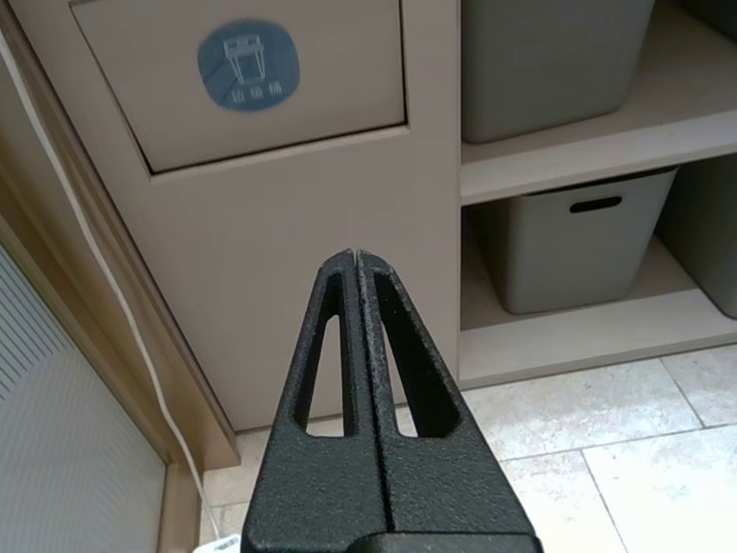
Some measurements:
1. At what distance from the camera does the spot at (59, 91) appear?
The depth is 52.8 centimetres.
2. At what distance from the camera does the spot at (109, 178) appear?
The depth is 60.4 centimetres.
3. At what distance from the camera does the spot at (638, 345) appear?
The depth is 103.2 centimetres.
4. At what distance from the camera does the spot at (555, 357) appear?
The depth is 103.3 centimetres.
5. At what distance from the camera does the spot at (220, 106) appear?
The depth is 58.7 centimetres.
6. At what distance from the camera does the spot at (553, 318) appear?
The depth is 109.5 centimetres.
